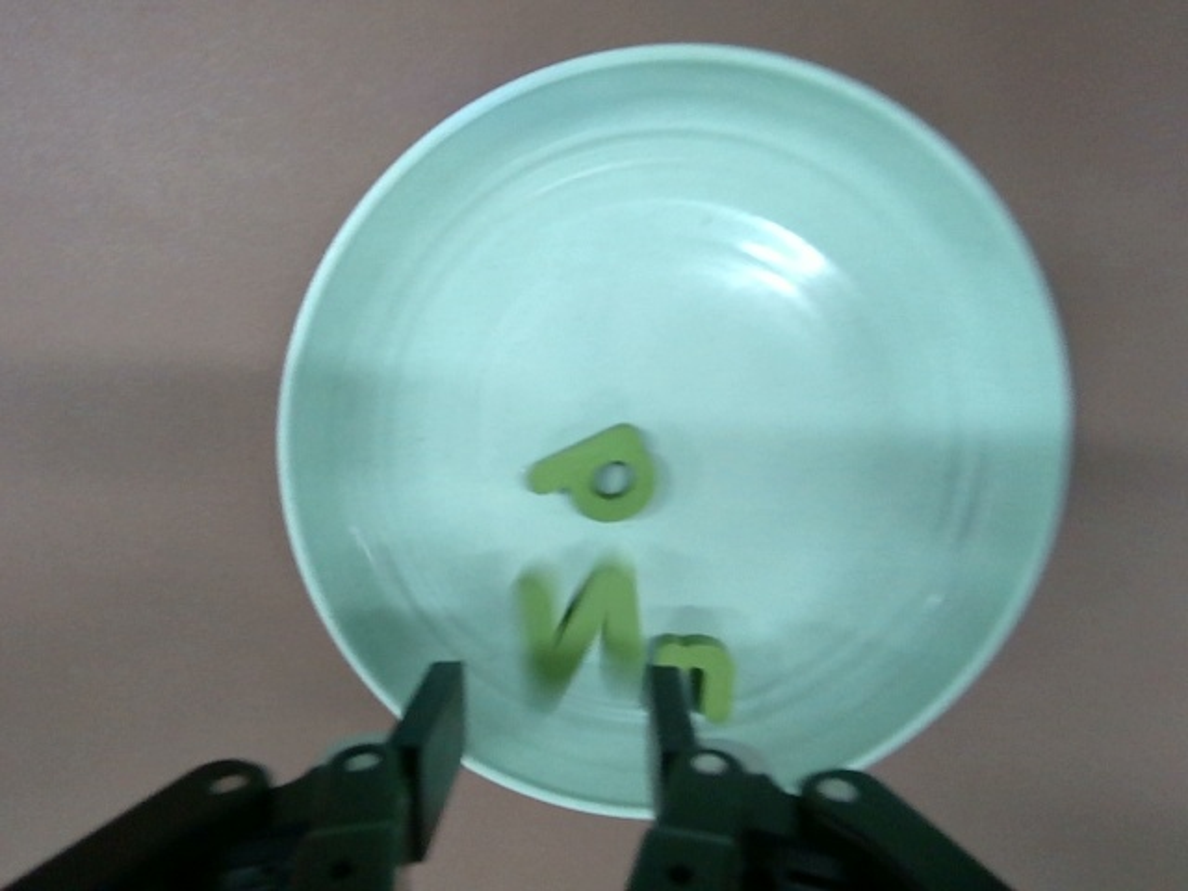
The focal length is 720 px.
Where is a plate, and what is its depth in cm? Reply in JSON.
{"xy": [836, 372], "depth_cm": 19.8}
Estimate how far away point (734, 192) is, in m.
0.19
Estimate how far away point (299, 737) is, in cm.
22.3
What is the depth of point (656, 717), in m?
0.14
